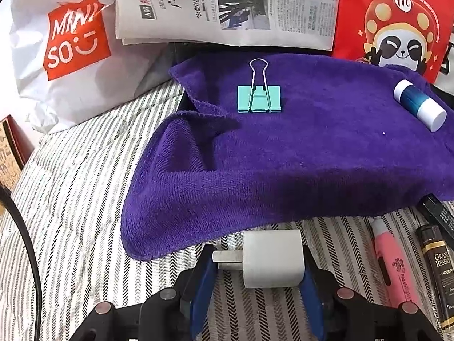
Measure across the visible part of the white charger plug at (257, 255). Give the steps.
Physical size ≈ 2.8 cm
Edges: (257, 230), (259, 288)
Size in pixels = sqrt((259 - 257)^2 + (288 - 230)^2) = 58 px
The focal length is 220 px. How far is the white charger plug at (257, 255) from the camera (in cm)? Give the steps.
Distance from the camera = focal length * physical size / size in pixels = 220 * 2.8 / 58 = 10.6 cm
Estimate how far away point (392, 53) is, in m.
0.237
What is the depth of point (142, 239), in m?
0.113
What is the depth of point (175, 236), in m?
0.120
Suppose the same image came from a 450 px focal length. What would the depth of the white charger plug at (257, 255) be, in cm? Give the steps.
Distance from the camera = focal length * physical size / size in pixels = 450 * 2.8 / 58 = 21.7 cm
